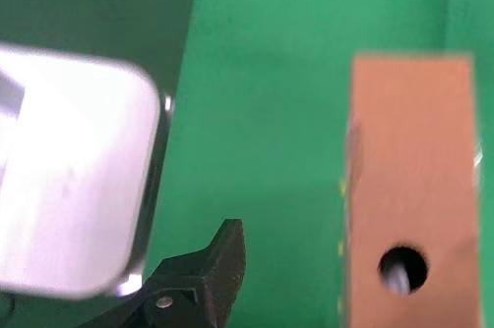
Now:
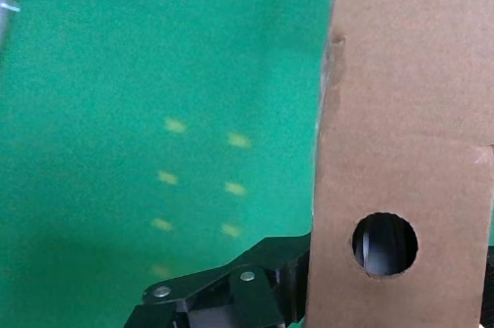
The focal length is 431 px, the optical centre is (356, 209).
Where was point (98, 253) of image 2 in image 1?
out of view
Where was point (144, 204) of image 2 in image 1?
[312, 294]
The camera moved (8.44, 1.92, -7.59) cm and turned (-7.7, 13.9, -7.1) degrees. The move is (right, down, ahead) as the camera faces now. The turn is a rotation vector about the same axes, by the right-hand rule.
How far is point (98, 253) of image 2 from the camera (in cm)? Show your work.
In image 1: out of view, so can't triangulate
Estimated depth ~ 43.7 cm
